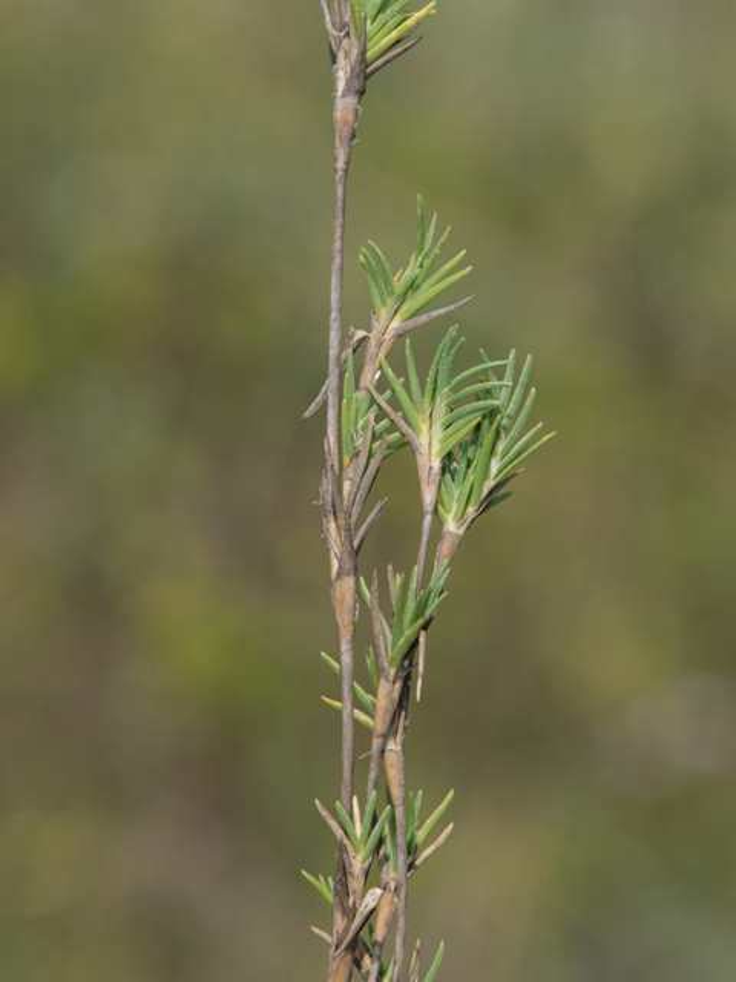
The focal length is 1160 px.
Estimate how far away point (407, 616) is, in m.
0.137
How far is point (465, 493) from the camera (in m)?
0.144
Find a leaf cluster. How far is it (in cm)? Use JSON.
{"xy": [411, 278], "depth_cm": 14.3}
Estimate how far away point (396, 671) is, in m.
0.136
